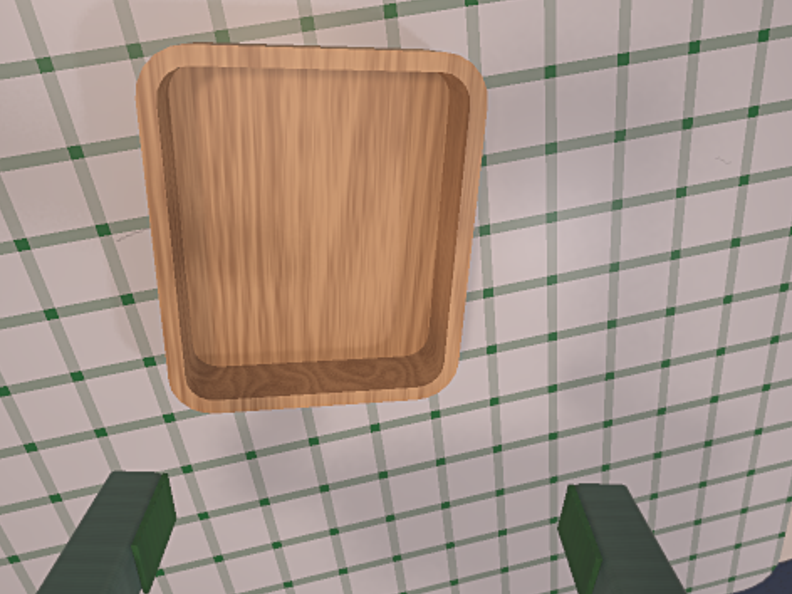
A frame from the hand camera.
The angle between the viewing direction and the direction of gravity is 28°.
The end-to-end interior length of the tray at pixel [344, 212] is 0.08 metres.
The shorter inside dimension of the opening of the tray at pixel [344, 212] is 0.06 metres.
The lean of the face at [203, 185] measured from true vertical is 90°.
